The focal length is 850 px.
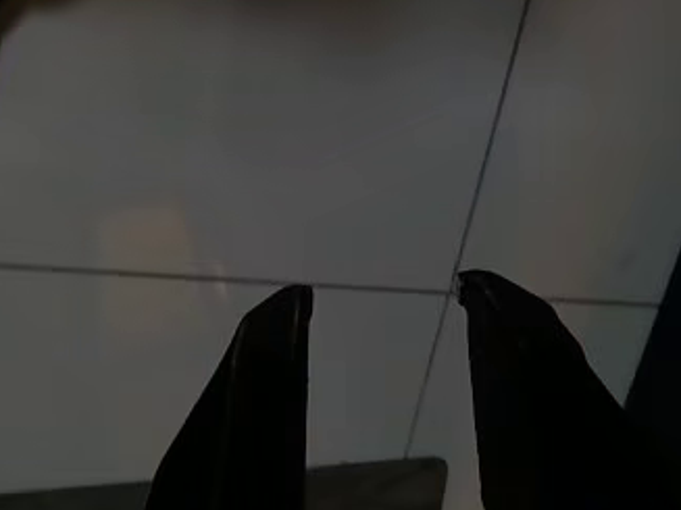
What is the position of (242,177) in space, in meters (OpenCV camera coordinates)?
(-0.072, -0.058, 0.623)

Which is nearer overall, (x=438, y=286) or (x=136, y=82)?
(x=136, y=82)

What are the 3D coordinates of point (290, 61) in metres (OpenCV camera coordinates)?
(-0.035, -0.138, 0.591)

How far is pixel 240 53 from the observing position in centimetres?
57.9

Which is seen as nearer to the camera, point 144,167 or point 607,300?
point 144,167

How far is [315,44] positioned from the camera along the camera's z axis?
590mm

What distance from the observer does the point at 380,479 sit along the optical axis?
2.584 ft

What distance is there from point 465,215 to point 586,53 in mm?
158

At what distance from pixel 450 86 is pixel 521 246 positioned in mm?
162

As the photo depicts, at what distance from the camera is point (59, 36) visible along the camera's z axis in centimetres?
53.9

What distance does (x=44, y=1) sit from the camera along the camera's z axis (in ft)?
1.724

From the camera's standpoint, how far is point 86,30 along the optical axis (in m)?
0.542

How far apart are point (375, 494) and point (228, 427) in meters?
0.744

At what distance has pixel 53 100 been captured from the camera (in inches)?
21.98

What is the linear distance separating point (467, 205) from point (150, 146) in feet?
0.842

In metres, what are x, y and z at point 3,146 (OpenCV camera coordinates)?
(-0.229, -0.074, 0.563)

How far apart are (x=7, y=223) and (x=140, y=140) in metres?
0.111

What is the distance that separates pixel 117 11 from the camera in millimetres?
541

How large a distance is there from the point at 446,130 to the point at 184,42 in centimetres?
21.2

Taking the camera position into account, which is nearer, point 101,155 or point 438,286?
point 101,155

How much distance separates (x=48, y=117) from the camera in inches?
22.16
